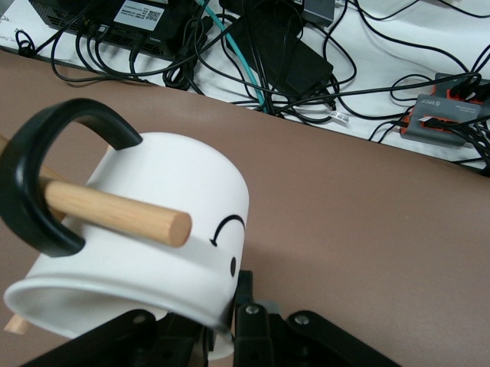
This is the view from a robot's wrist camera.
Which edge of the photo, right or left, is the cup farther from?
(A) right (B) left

(A) right

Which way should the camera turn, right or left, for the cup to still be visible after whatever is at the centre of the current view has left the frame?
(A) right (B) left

(B) left

